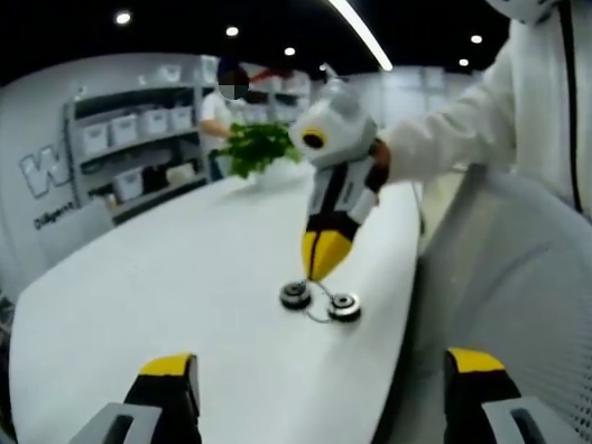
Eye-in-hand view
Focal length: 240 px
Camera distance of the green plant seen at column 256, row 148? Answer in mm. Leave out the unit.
892
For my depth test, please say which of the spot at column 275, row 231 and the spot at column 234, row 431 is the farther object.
spot at column 275, row 231
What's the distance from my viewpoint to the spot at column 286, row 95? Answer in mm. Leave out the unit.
4015
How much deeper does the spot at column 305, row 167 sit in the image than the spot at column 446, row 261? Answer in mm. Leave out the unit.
1167
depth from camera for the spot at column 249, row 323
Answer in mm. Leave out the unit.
285
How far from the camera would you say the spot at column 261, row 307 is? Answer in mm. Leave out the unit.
312
